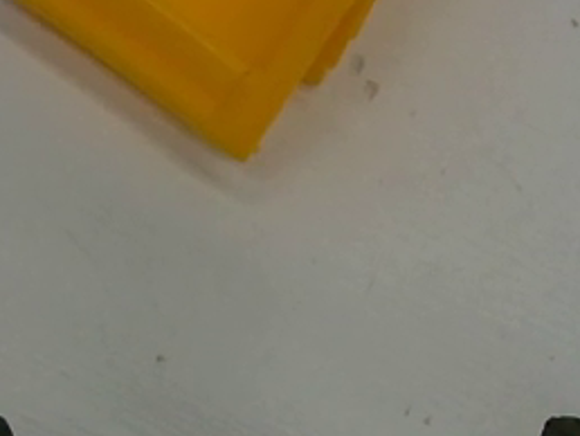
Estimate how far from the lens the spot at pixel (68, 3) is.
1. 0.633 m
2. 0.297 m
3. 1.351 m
2
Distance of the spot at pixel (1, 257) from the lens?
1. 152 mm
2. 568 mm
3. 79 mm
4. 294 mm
4
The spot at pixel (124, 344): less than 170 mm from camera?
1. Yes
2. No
2
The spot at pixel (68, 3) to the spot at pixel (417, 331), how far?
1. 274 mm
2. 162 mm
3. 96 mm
2
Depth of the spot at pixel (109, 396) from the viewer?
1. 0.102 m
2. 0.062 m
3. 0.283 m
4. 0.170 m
3
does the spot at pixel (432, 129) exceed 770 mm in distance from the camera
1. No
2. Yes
1
